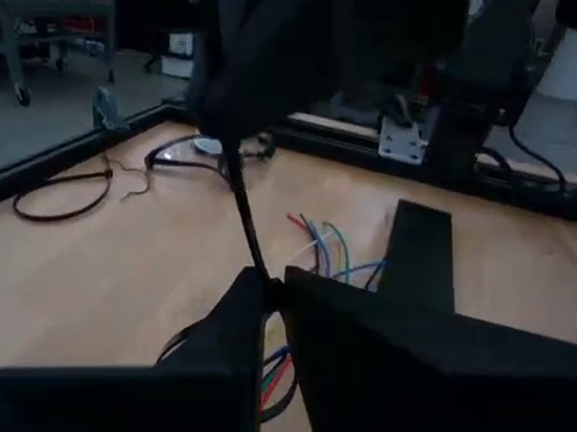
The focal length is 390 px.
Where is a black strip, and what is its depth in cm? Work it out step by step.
Location: (418, 274)
Endpoints: (387, 248), (453, 263)
Apparent span = sqrt((453 - 387)^2 + (263 - 248)^2) = 68 px
Physical span: about 5.2 cm
Depth = focal length * physical span / apparent span = 390 * 5.2 / 68 = 29.8 cm
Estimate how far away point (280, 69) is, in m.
0.081
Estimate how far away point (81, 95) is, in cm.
324.2
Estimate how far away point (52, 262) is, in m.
0.259
